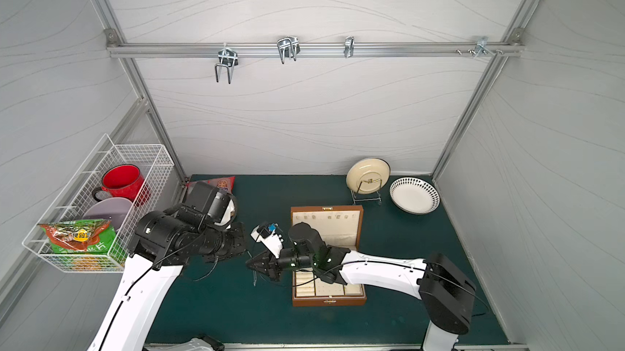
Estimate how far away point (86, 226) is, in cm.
55.0
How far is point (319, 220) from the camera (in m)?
0.873
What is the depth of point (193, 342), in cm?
61.9
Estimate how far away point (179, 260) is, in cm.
39.2
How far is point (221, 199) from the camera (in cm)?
46.7
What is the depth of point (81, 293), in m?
0.676
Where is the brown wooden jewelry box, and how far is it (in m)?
(346, 224), 0.889 m
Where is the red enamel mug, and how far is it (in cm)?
(126, 180), 66.4 cm
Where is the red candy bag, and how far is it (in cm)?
(226, 184), 114.2 cm
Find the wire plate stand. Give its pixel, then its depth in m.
(368, 190), 1.084 m
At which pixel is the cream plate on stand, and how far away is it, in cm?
(369, 176), 103.2 cm
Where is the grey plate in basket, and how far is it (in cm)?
(113, 212), 63.2 cm
